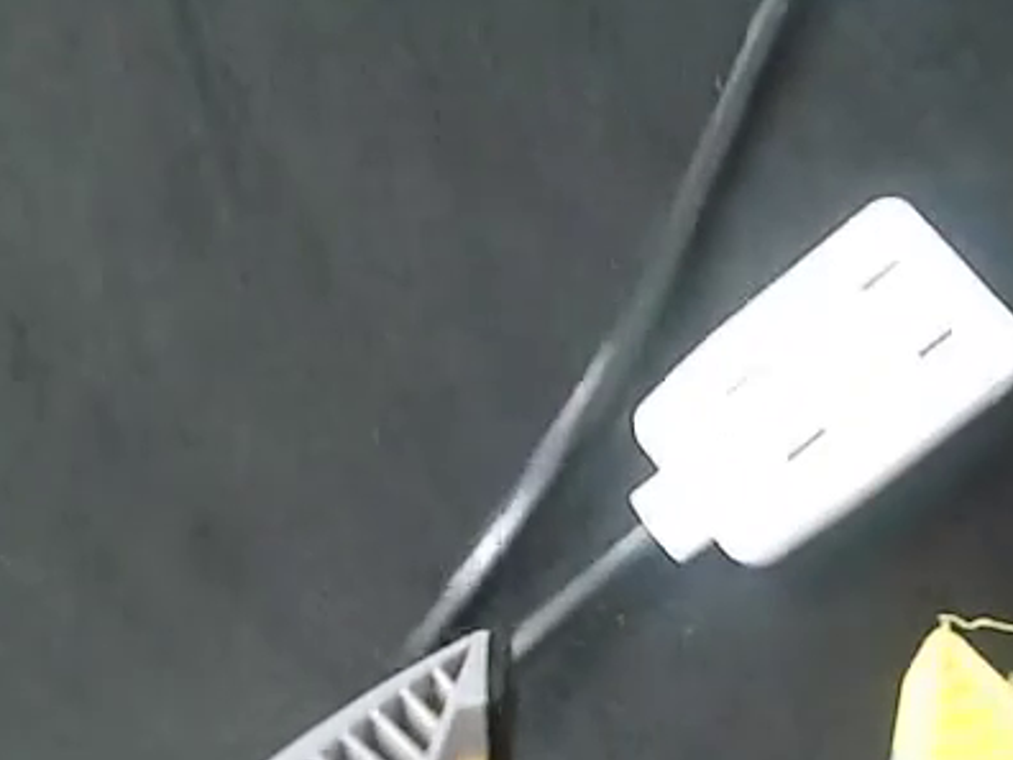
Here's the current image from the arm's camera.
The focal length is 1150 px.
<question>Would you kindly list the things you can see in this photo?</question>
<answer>I can see a white outlet block with slots, a grey cable, a ribbed grey gripper finger and part of a yellow object, all over a dark grey surface.</answer>
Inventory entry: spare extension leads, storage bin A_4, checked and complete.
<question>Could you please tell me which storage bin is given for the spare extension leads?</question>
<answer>Bin A_4</answer>
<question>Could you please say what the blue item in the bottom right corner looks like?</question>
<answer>The item in the bottom right corner is actually yellow rather than blue, and it narrows to a tip with a thin strand at the top.</answer>
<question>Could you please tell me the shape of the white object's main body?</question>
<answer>It is roughly a rectangle with rounded corners.</answer>
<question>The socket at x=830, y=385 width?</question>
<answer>Close to 32 millimeters.</answer>
